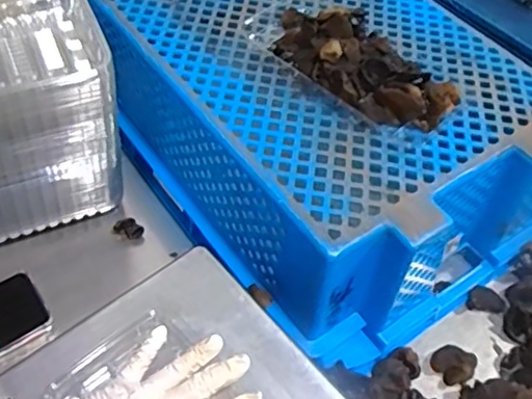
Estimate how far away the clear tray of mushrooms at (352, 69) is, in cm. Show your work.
Edges: (276, 8), (439, 124)
True span ≈ 21.4 cm
Apparent span = √((439 − 276)² + (124 − 8)²) = 200 px
Focal length ≈ 620 px
Depth = focal length × true span / apparent span = 620 × 21.4 / 200 = 66.3 cm
